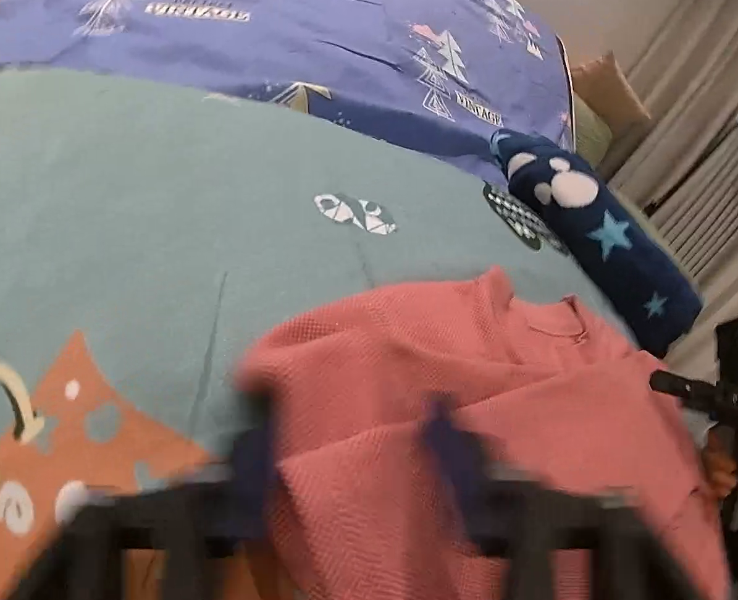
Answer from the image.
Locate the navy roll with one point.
606,237

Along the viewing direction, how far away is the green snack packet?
I don't see a green snack packet.

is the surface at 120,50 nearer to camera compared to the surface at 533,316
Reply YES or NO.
NO

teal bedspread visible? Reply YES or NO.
YES

